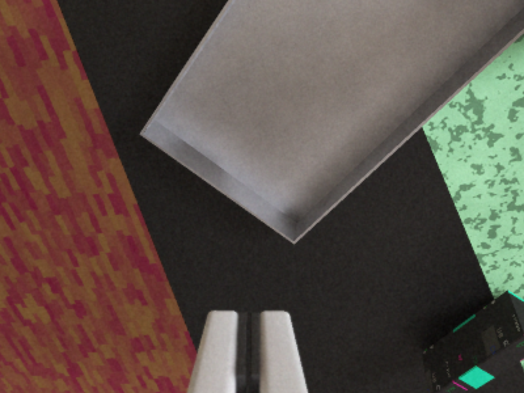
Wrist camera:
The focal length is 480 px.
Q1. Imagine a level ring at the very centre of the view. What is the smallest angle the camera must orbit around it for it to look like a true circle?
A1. 34°

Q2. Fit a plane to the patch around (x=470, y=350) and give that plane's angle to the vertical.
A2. 0°

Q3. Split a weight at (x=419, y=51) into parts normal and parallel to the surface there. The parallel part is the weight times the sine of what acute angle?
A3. 0°

